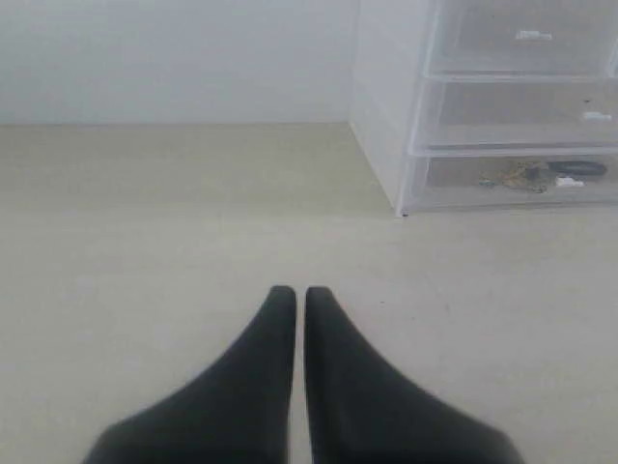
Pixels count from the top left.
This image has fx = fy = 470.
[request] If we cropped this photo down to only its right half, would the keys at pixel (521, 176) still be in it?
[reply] yes
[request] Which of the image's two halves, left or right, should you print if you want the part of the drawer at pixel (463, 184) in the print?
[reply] right
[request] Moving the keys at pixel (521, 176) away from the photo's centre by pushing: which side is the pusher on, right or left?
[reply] left
